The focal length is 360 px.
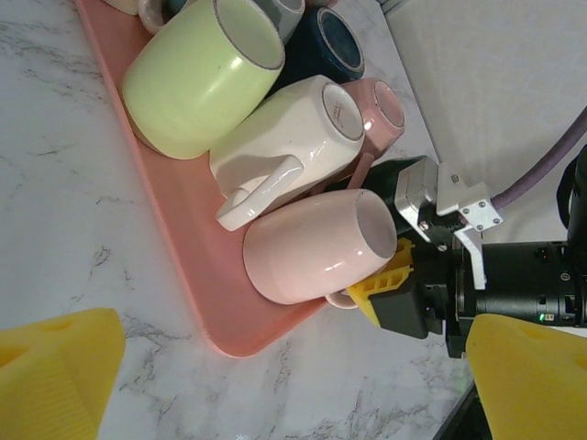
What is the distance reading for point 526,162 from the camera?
67.0 centimetres

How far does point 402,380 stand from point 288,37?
14.47 inches

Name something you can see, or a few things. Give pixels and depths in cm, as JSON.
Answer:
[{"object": "white mug", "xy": [292, 150], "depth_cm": 23.8}, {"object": "yellow-green mug", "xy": [197, 78], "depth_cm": 21.6}, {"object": "pale pink mug", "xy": [310, 249], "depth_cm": 25.3}]

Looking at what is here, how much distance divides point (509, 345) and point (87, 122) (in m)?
0.26

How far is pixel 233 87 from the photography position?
8.63 inches

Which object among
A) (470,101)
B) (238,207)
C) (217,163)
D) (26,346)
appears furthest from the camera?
(470,101)

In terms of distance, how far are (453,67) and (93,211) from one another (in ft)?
2.46

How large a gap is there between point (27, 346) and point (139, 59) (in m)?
0.22

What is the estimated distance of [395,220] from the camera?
0.966ft

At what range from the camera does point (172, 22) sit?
22.3 cm

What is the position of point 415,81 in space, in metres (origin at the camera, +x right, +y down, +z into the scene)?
(0.271, -0.303, 0.789)

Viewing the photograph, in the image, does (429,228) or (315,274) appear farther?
(315,274)

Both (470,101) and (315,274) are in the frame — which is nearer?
(315,274)

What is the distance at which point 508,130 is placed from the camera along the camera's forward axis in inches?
26.82

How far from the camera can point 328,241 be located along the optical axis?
0.25 metres

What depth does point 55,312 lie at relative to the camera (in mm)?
196

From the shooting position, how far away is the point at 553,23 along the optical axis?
2.029ft

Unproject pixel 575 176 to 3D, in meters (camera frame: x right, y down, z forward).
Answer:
(0.149, -0.022, 0.187)
